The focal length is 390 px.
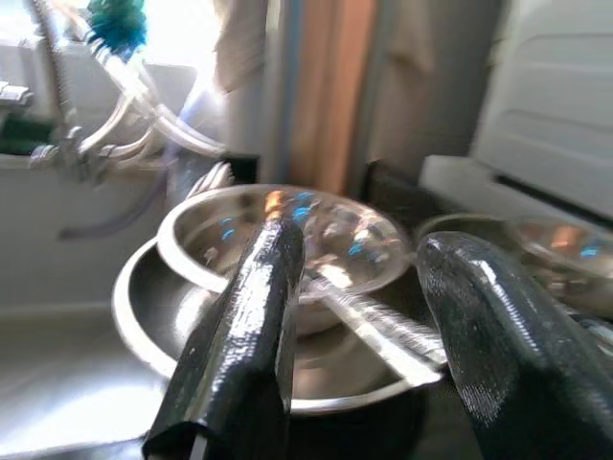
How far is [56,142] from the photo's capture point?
383mm

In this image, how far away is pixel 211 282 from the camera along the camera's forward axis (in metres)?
0.185

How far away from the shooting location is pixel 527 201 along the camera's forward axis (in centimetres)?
46.0

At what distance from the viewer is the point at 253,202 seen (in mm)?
280

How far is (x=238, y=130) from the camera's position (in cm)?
45.8

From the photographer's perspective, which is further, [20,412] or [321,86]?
[20,412]

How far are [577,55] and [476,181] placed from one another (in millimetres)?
182

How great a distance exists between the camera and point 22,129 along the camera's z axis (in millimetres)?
486

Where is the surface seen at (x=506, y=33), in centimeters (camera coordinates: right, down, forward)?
(26.1, -24.8, 49.3)

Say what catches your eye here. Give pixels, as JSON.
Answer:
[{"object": "utensil", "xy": [383, 327]}]

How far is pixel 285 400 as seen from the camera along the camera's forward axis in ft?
0.210

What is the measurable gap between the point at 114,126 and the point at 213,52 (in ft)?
0.617

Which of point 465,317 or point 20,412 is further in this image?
point 20,412

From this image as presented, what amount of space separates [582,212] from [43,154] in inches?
22.38

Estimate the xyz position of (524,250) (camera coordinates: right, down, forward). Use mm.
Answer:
(165, 20, 286)

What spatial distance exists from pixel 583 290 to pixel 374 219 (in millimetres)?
157

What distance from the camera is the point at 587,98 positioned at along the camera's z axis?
400mm

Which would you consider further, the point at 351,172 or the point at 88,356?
the point at 88,356
